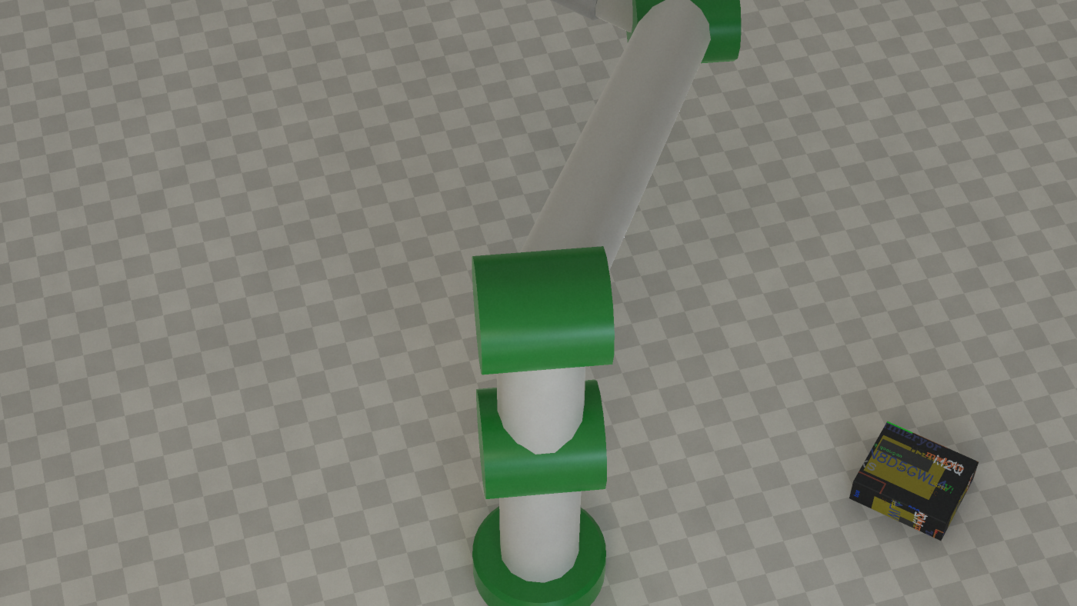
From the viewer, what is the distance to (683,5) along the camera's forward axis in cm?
168.9

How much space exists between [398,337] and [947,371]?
49.6 cm

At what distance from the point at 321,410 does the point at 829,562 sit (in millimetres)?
462

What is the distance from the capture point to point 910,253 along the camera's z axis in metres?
1.854

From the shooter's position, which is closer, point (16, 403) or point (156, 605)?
point (156, 605)

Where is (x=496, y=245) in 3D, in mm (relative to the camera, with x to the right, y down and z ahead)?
(-40, -54, 1857)

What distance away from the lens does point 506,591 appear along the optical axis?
5.197 ft

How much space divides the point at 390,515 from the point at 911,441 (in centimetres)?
45.1

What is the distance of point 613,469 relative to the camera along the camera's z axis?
1700 mm

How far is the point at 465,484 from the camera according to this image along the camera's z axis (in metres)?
1.689

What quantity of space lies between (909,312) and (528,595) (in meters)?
0.475

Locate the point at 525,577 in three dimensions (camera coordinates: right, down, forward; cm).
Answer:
(-1.0, 22.1, 158.6)

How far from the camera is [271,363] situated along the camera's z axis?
1.769m

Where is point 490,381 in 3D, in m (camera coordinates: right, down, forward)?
(-0.043, 0.071, 1.757)

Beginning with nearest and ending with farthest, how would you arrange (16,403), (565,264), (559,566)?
1. (565,264)
2. (559,566)
3. (16,403)

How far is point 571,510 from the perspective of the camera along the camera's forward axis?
5.009 feet

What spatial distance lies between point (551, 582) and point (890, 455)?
0.318 meters

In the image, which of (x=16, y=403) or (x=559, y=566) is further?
(x=16, y=403)

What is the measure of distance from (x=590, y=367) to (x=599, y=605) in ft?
0.799

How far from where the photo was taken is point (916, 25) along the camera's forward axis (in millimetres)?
2046

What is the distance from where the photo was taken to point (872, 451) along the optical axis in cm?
167.9

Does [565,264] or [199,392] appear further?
[199,392]

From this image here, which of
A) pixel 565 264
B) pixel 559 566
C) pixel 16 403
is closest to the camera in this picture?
pixel 565 264
